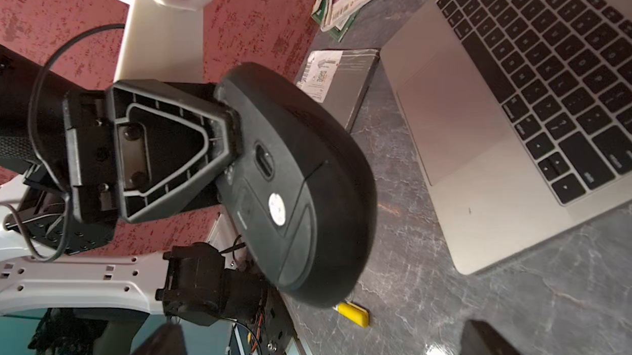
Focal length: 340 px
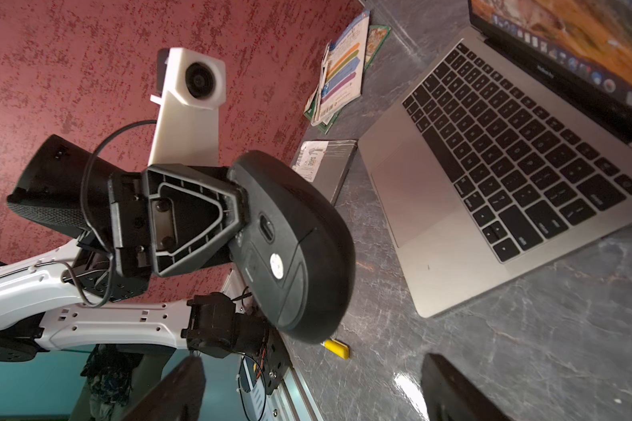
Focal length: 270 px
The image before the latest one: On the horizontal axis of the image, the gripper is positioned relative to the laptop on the left.
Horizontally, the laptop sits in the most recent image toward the right.
